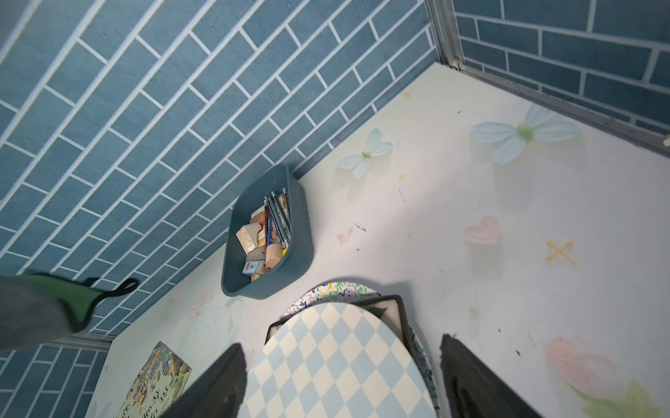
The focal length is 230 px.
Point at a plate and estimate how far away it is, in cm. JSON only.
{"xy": [333, 366], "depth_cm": 27.2}
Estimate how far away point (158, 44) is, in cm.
36.3
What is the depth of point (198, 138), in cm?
46.9
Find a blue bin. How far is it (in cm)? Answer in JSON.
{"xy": [277, 179], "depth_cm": 52.8}
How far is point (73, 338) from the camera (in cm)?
67.5
